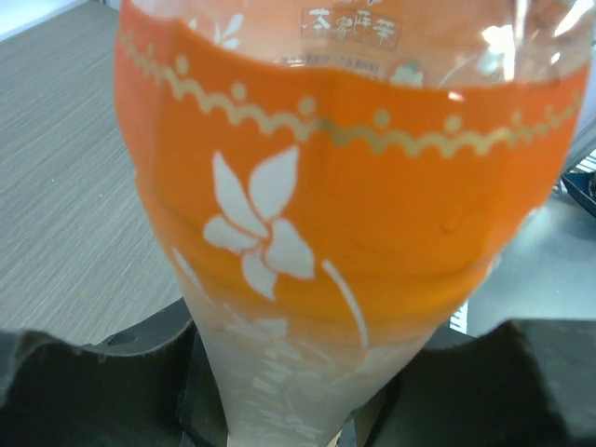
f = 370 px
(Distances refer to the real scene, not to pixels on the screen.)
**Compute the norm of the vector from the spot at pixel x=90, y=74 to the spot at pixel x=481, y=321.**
28.1 inches

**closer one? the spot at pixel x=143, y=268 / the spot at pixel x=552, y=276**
the spot at pixel x=143, y=268

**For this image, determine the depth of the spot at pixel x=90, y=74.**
23.8 inches

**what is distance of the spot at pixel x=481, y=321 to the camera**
19.1 inches

